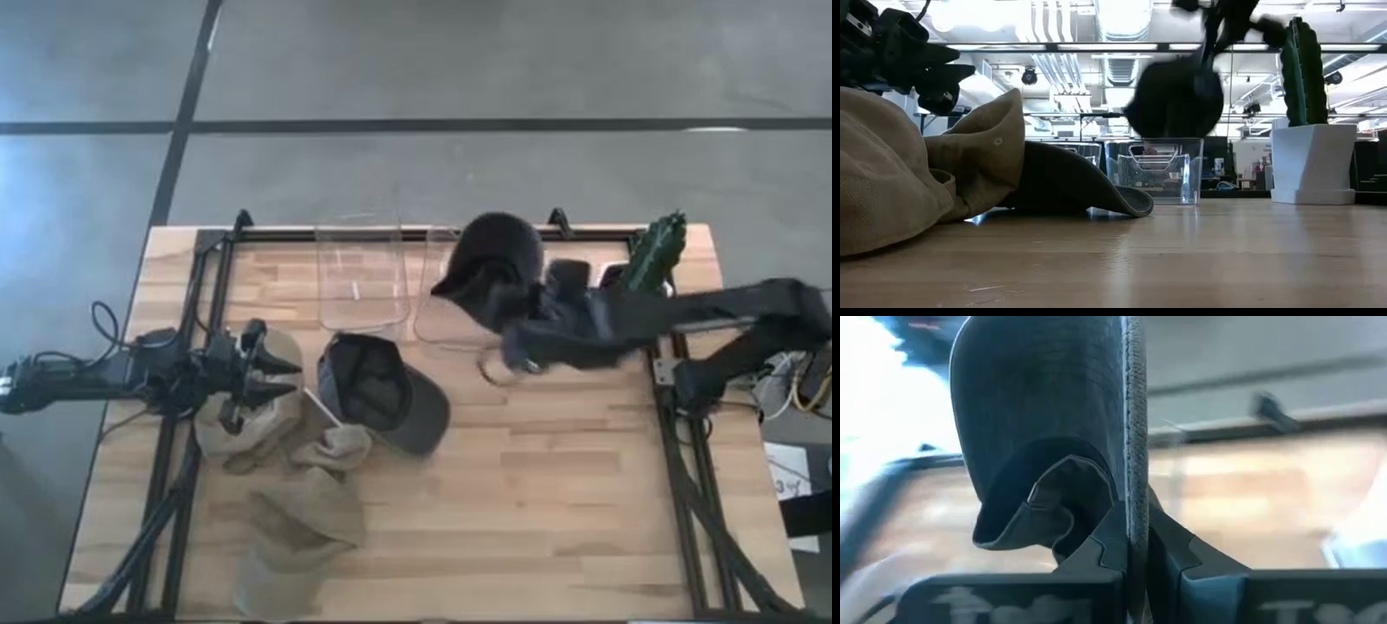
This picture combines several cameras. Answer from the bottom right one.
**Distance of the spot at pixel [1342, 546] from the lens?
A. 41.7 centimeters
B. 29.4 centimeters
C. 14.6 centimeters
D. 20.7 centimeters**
B

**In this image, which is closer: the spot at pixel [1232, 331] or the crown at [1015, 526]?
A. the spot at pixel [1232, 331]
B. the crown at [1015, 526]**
B

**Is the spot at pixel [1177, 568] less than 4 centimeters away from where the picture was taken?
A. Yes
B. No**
B

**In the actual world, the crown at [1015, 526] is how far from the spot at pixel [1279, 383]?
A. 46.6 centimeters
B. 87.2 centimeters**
A

